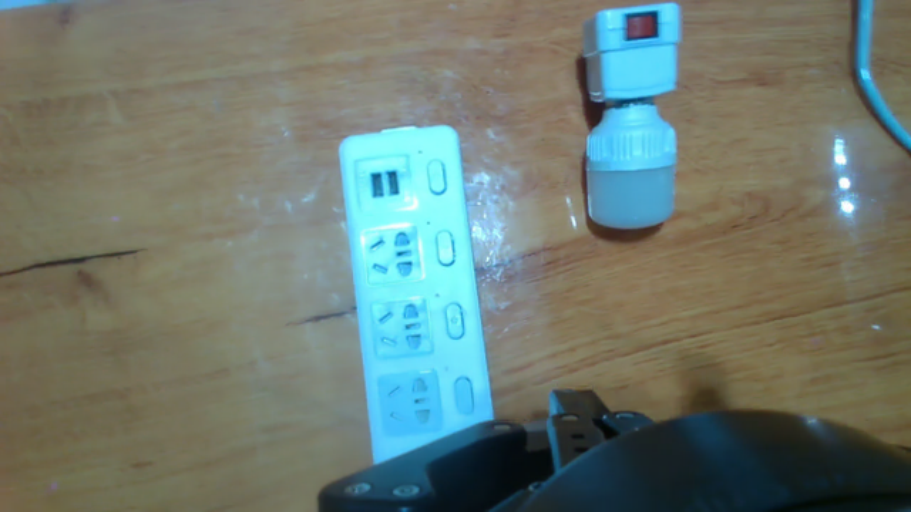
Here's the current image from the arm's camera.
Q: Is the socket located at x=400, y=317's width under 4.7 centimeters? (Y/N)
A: Y.
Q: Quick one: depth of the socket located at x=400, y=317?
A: Estimated at 36.5 centimeters.
